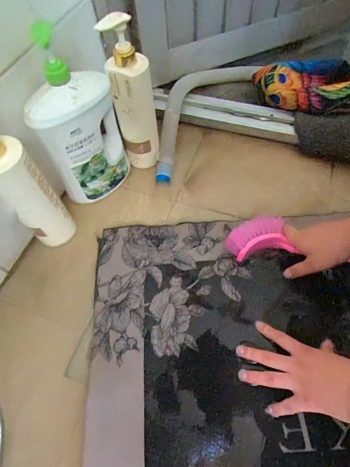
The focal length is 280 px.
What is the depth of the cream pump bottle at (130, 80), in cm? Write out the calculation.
Endpoints: (113, 12), (152, 167)
Physical size ≈ 30.3 cm
Apparent size = √((152 − 113)² + (167 − 12)²) = 160 px
Distance from the camera = focal length × physical size / apparent size = 280 × 30.3 / 160 = 53.0 cm
